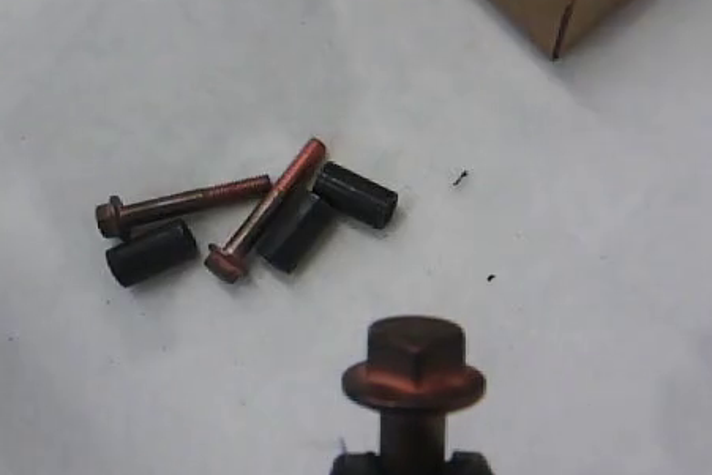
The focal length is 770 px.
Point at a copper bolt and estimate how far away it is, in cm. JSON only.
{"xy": [228, 261], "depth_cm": 31.6}
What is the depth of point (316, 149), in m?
0.33
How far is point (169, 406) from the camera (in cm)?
31.9
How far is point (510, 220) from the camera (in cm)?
33.4
